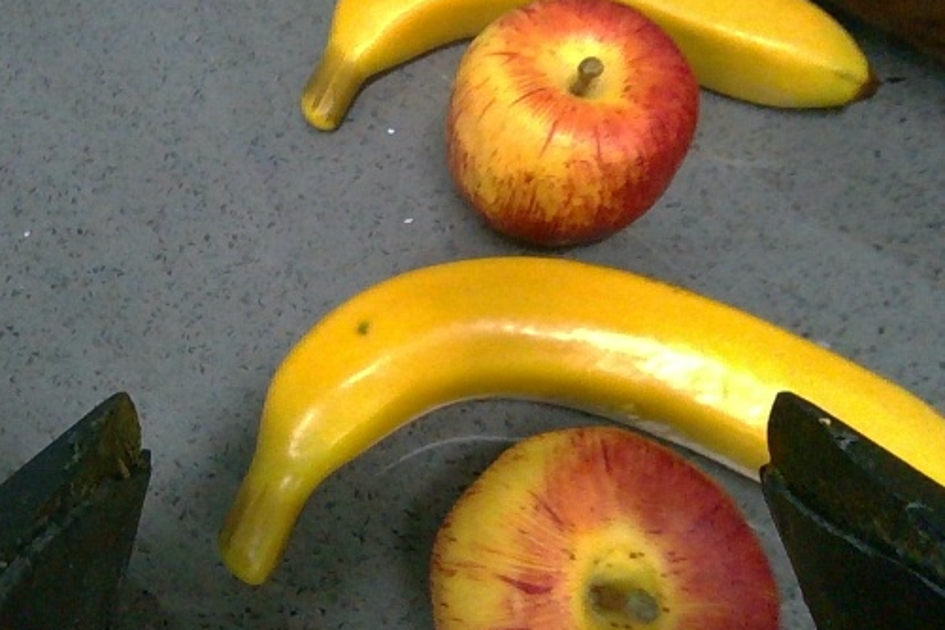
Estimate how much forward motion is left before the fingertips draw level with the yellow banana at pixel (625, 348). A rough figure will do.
8 centimeters along the approach axis.

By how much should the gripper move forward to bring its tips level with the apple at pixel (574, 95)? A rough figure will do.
12 centimeters more.

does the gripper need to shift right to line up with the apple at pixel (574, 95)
yep

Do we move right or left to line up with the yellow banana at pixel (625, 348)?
Right, I think.

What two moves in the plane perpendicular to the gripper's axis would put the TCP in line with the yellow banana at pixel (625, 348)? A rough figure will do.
You'd move 6 centimeters to the right and 5 centimeters down.

